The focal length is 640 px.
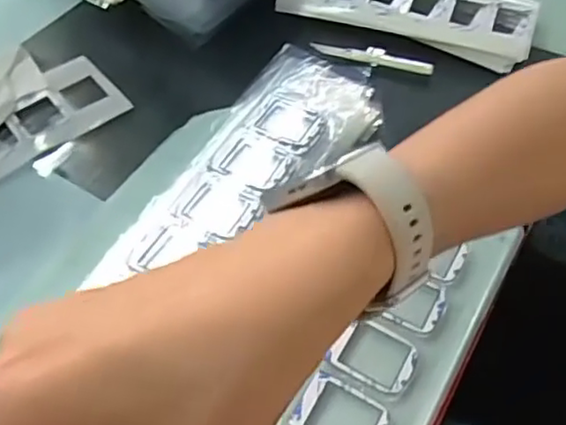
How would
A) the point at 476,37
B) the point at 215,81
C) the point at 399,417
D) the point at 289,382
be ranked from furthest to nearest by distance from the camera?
the point at 215,81, the point at 476,37, the point at 399,417, the point at 289,382

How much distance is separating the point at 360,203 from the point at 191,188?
0.804ft

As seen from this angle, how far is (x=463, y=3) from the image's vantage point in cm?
56.2

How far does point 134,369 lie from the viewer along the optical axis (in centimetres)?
17.3

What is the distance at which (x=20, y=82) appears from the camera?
1.827 feet

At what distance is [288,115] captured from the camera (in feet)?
1.488

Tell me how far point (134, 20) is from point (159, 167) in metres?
0.167

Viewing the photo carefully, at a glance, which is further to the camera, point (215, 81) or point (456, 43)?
point (215, 81)

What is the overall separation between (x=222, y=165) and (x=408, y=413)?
0.640 ft

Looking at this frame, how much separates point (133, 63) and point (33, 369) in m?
0.485

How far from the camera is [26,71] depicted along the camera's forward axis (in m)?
0.562

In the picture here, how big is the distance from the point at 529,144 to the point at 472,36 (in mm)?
316

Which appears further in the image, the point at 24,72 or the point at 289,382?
the point at 24,72

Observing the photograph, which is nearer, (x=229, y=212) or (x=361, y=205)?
(x=361, y=205)

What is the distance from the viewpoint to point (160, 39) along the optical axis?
59.9 cm

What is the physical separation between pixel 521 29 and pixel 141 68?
35.7 cm

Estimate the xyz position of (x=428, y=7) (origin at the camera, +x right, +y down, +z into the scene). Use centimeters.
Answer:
(13.5, -19.0, 56.8)

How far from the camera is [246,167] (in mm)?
434

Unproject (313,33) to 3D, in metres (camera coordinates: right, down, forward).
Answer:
(0.028, -0.163, 0.570)

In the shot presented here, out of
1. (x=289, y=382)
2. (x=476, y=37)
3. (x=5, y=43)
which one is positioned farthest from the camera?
(x=5, y=43)

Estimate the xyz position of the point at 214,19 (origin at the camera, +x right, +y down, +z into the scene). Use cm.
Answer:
(-6.0, -17.0, 55.9)

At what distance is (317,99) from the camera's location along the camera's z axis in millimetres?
461

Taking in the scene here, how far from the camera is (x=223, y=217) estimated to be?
1.359 feet
